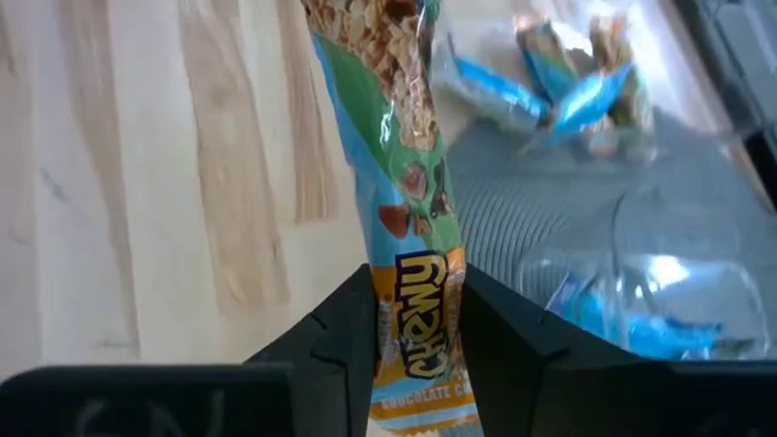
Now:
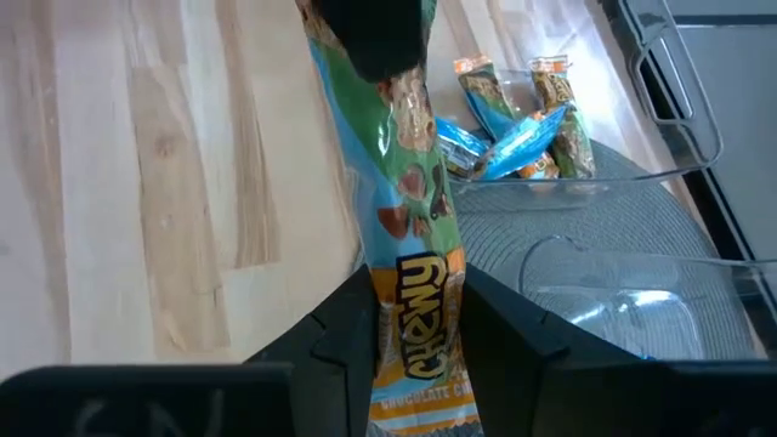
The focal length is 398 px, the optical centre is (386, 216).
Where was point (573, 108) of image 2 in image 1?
[634, 70]
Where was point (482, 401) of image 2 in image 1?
on the gripper
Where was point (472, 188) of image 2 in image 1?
[534, 148]
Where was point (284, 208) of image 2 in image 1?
[341, 164]
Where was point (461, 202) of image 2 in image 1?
[521, 163]
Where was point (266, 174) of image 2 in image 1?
[322, 129]
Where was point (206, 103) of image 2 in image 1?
[260, 55]
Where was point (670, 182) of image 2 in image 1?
[729, 148]
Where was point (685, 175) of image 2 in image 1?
[746, 141]
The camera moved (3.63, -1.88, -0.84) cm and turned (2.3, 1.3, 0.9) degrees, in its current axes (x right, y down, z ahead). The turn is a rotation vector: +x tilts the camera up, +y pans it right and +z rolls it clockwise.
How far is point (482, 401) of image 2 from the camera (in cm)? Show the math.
Same point in image 1: it moves with the camera, so can't triangulate
Depth: about 8.4 cm
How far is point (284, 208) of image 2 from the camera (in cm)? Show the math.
Same point in image 1: (341, 164)
Lens distortion: small
Corrected for the turn = (341, 164) rotated by (-2.3, -1.3, -0.9) degrees = (331, 181)
Disparity in x = 331 - 284 = 47 px
Pixels from centre = 331 - 386 = -55 px
Depth = (focal length * move right - pixels from centre * move ahead) / disparity = (398 * 3.63 - (-55) * (-0.84)) / 47 = (1444.74 - 46.2) / 47 = 1398.54 / 47 = 29.8 cm
